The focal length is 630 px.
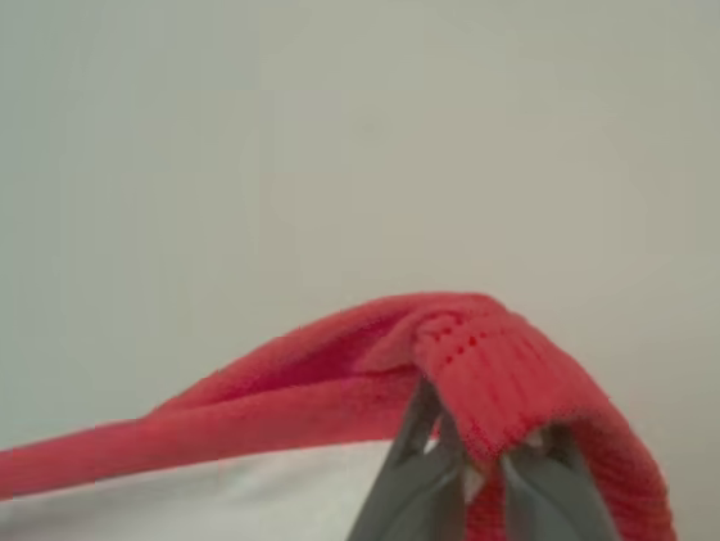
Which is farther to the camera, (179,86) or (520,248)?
(179,86)

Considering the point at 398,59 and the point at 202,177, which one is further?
the point at 202,177

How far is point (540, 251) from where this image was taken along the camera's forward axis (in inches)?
11.28

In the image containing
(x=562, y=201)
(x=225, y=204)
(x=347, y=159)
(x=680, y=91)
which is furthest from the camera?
(x=225, y=204)

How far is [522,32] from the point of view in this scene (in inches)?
10.68

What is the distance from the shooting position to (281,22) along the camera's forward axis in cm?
31.5

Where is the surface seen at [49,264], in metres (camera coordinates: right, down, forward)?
(-0.172, -0.002, 0.401)

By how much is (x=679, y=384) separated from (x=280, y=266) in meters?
0.210

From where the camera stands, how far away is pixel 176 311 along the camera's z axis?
0.376m

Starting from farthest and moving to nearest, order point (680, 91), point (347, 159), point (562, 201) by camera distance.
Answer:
point (347, 159), point (562, 201), point (680, 91)

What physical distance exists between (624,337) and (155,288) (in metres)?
0.253

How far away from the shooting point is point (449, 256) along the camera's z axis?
0.305 metres

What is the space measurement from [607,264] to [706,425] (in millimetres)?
96

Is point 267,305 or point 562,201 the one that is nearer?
point 562,201

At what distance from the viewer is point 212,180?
1.134 feet

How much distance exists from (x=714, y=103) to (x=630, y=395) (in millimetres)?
141

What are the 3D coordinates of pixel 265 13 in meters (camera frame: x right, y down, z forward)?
(-0.043, -0.121, 0.319)

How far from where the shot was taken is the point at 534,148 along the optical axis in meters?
0.277

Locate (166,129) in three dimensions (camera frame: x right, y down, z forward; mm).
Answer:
(-95, -70, 349)

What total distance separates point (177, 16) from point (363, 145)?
11.2 centimetres

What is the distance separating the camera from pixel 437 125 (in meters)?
0.292

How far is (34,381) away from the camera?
434mm

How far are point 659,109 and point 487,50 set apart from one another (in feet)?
0.260
